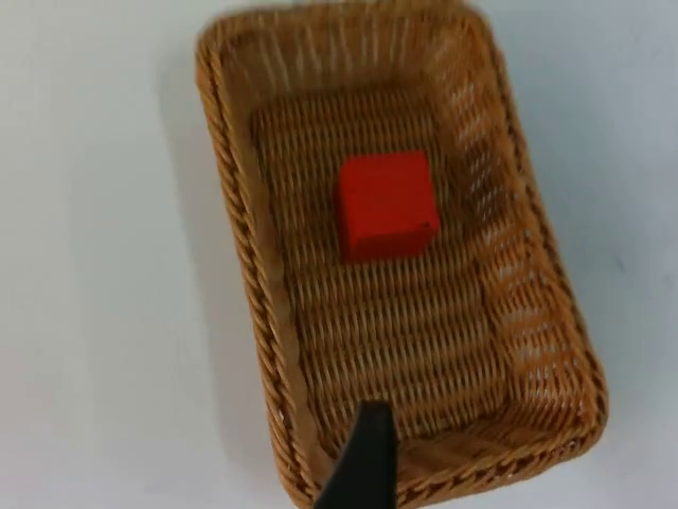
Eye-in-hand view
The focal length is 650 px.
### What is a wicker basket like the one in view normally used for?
It is normally used for holding or carrying things.

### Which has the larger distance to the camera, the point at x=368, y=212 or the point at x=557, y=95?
point at x=557, y=95

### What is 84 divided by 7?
It is 12.

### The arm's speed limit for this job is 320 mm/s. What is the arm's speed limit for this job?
320 mm/s.

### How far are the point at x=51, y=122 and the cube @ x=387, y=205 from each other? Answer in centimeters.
23.0

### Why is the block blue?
It isn't blue; it's red.

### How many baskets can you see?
There is one basket.

